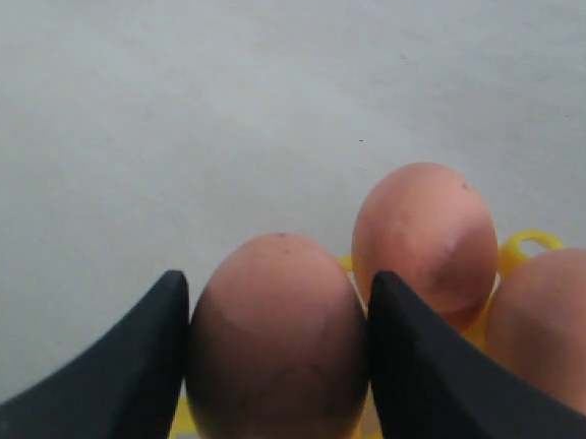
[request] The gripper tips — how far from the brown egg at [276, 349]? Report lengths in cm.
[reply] 2.5
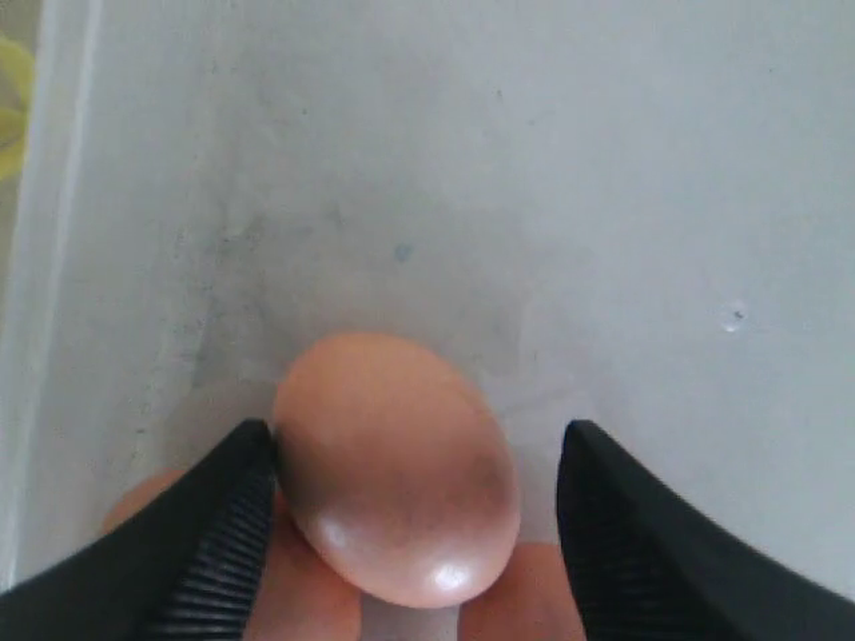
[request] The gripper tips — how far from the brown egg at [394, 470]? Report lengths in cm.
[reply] 1.1
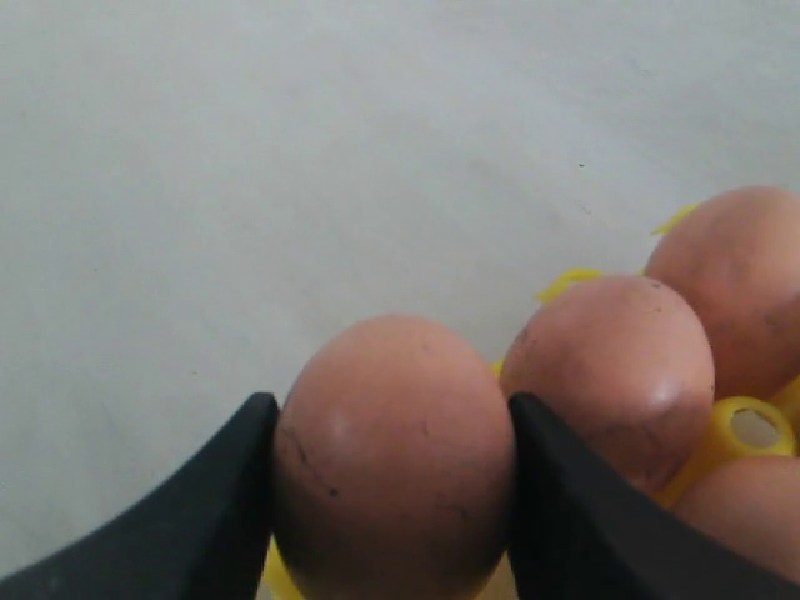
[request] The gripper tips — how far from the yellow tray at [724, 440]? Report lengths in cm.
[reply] 6.5
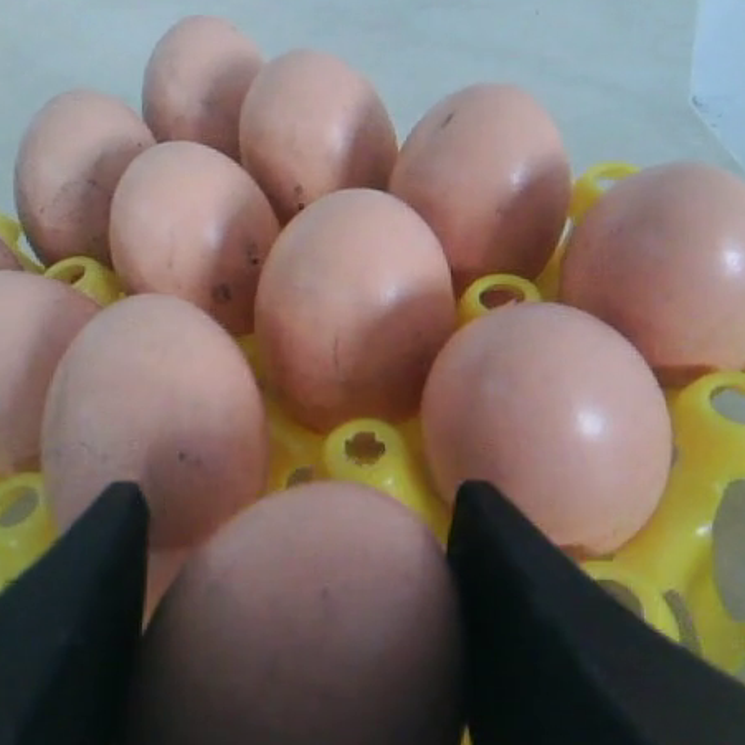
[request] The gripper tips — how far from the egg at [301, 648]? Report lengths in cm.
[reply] 3.1
